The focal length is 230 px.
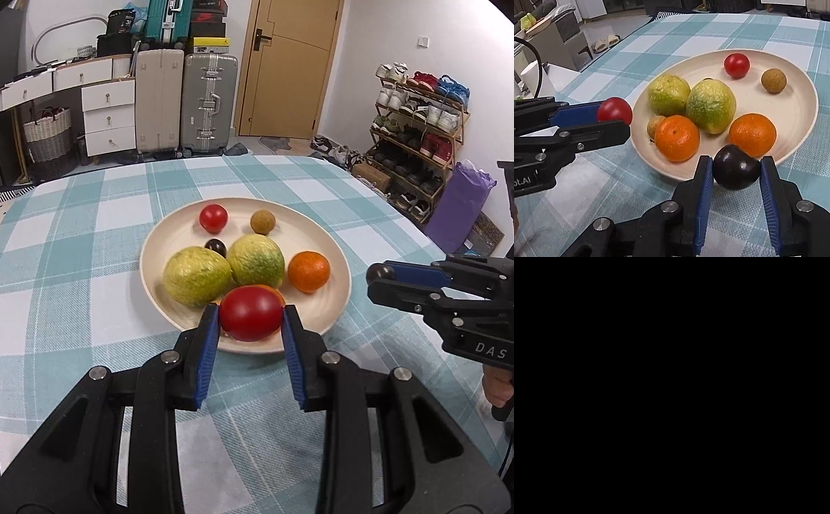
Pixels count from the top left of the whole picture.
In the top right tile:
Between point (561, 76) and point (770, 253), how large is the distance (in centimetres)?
85.4

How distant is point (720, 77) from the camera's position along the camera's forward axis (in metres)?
0.298

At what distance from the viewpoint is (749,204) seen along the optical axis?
6.86 inches

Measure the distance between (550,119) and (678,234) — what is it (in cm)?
15.7

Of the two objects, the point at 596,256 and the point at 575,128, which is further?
the point at 575,128

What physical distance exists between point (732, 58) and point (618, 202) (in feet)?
0.731

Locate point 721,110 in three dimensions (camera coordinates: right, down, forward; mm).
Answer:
(46, -16, 206)

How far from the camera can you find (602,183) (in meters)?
0.243

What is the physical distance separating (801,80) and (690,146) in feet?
0.480

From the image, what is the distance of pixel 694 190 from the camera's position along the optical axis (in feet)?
0.303

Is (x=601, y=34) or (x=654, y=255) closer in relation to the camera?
(x=654, y=255)

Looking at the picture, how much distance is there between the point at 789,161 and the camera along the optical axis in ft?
0.613

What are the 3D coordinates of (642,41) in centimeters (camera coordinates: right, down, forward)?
(-7.7, -20.1, 51.1)

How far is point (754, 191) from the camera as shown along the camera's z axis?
181mm

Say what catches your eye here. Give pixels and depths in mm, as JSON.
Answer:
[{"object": "dark plum", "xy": [736, 170], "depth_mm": 117}]

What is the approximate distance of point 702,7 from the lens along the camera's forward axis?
1.925 m

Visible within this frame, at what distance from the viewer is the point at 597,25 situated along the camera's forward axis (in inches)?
114.64

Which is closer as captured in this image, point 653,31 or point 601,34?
point 653,31
